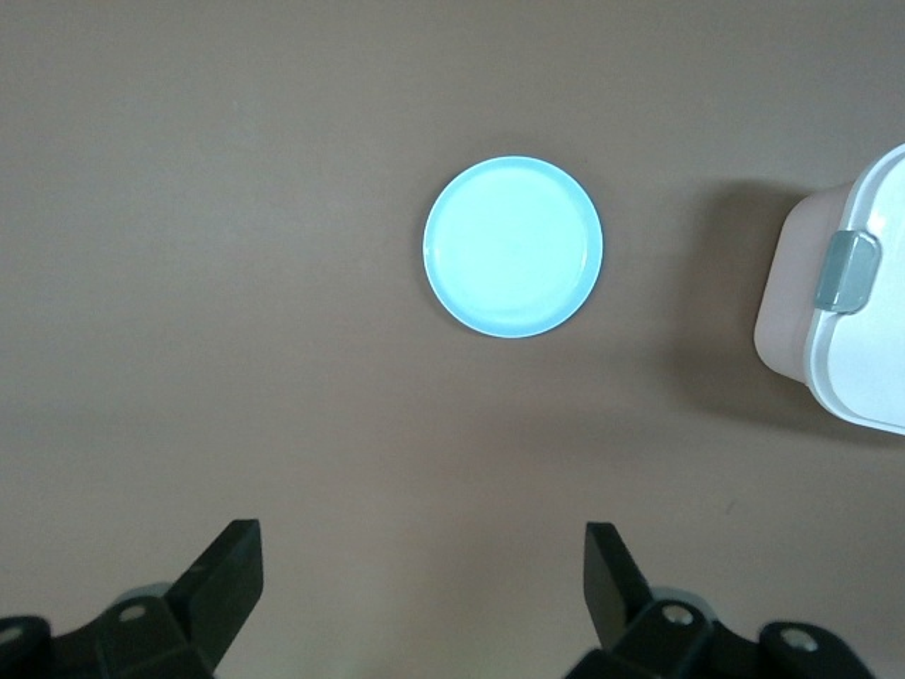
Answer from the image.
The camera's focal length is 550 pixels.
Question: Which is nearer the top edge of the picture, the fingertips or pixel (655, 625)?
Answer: the fingertips

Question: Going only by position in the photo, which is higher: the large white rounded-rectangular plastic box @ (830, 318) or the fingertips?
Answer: the large white rounded-rectangular plastic box @ (830, 318)

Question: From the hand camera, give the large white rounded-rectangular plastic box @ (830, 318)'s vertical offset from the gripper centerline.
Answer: up 6 centimeters

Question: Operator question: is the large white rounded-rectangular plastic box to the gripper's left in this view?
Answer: no

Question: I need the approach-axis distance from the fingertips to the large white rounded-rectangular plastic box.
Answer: ~29 centimeters

